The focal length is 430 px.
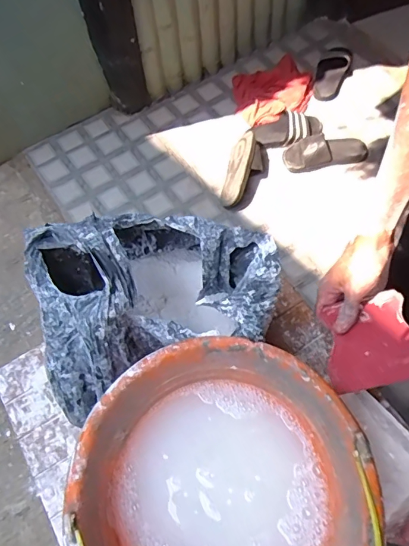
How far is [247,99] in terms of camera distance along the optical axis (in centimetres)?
148.2

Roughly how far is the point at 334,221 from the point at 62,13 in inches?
37.50

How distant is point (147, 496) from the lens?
0.450 meters

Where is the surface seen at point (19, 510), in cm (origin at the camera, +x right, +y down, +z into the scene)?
(-40.5, 52.1, 94.7)

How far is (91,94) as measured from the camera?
4.662 feet

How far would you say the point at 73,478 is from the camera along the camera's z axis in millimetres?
390

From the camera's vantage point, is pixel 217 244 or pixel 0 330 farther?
pixel 0 330

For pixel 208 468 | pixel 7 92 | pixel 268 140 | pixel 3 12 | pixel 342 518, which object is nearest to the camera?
pixel 342 518

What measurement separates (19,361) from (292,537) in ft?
1.436

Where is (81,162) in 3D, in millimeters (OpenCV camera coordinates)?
(-391, -353, 1375)

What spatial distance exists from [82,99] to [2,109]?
270mm

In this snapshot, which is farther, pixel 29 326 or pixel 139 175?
pixel 139 175

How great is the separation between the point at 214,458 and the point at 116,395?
13.5cm

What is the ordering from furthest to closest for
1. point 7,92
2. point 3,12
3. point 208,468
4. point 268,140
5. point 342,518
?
point 268,140, point 7,92, point 3,12, point 208,468, point 342,518

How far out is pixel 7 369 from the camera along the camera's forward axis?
63.5 centimetres

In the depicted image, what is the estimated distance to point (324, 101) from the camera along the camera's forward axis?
4.762 feet

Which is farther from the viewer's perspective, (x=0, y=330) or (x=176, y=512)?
(x=0, y=330)

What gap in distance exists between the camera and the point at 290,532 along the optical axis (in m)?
0.433

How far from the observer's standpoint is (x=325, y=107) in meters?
1.441

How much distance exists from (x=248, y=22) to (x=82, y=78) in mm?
589

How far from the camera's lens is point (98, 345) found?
0.426 meters

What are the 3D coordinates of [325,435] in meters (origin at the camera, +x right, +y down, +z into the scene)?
(0.122, 0.163, 0.436)

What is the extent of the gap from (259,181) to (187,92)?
19.07 inches
